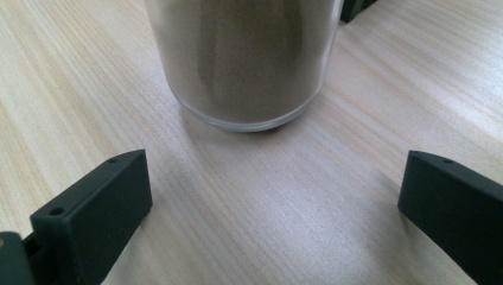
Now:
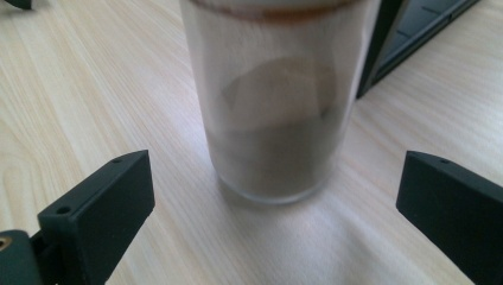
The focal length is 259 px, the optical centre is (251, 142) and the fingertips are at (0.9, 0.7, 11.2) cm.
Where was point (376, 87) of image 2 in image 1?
[367, 11]
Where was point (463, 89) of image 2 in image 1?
[463, 13]
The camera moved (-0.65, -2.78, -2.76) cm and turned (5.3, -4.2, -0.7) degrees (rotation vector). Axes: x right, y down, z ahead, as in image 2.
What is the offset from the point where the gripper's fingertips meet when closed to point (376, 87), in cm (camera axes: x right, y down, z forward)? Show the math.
Match in image 1: (367, 11)
Lens distortion: small
With the camera's turn undone = (367, 11) rotated by (-5.3, 4.2, 0.7) degrees = (387, 37)
Disparity in y = 37 − 87 = -50 px
Pixels from centre = 37 − 142 = -105 px
Depth = (focal length × move down − pixels from centre × move ahead) ÷ disparity = (259 × (-2.78) − (-105) × (-2.76)) ÷ (-50) = (-720.02 − 289.8) ÷ (-50) = -1009.82 ÷ (-50) = 20.2 cm
Right of the camera ≈ 9.9 cm
Down from the camera ≈ -4.3 cm
From the fingertips = (right, down, depth) − fingertips = (9.9, -4.3, 20.2) − (0.9, 0.7, 11.2) = (9.0, -5.0, 9.0) cm
Between the fingers? no
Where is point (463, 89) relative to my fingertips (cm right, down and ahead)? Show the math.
Match in image 1: (463, 13)
Lens distortion: small
With the camera's turn undone = (463, 13) rotated by (-5.3, 4.2, 0.7) degrees = (488, 37)
Disparity in y = 37 − 89 = -52 px
Pixels from centre = 37 − 142 = -105 px
Depth = (focal length × move down − pixels from centre × move ahead) ÷ disparity = (259 × (-2.78) − (-105) × (-2.76)) ÷ (-52) = (-720.02 − 289.8) ÷ (-52) = -1009.82 ÷ (-52) = 19.4 cm
Right of the camera ≈ 16.1 cm
Down from the camera ≈ -4.0 cm
From the fingertips = (right, down, depth) − fingertips = (16.1, -4.0, 19.4) − (0.9, 0.7, 11.2) = (15.2, -4.7, 8.2) cm
Between the fingers? no
